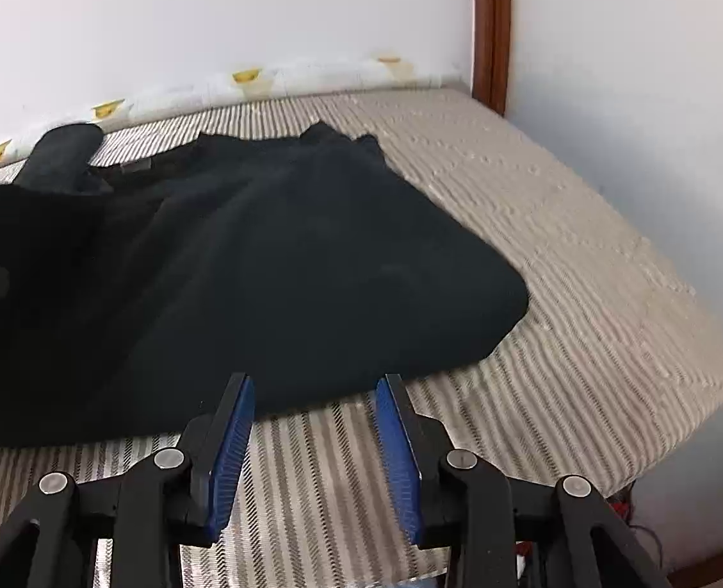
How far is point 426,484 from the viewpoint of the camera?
75mm

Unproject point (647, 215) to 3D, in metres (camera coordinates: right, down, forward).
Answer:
(0.367, -0.093, 0.398)

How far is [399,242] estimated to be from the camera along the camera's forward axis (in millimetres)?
238

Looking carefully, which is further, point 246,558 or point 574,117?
point 574,117

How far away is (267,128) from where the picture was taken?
46.2 centimetres

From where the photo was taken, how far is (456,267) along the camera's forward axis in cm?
21.4

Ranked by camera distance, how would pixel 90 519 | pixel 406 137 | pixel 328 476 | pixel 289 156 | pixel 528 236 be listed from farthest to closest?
pixel 406 137 > pixel 289 156 > pixel 528 236 > pixel 328 476 > pixel 90 519

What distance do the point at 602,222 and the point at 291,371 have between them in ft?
1.006

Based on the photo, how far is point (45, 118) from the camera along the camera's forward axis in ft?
1.588

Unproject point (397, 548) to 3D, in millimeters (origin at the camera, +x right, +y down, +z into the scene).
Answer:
(17, 102, 135)

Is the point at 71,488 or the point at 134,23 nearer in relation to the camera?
the point at 71,488

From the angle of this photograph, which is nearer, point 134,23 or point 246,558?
point 246,558

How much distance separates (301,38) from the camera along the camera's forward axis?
0.542 meters

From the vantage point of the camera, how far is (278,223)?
0.839 ft

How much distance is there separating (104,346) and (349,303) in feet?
0.454

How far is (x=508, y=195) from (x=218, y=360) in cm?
28.5

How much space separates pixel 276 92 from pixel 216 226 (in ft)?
1.286

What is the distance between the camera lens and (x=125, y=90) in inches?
20.14

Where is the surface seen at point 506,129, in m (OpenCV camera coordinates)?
(0.199, -0.215, 0.473)

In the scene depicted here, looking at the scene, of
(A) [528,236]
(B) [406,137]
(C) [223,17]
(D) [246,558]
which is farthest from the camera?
(C) [223,17]

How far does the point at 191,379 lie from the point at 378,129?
1.246 feet

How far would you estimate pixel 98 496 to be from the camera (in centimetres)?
6.2

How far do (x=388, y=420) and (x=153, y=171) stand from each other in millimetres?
378
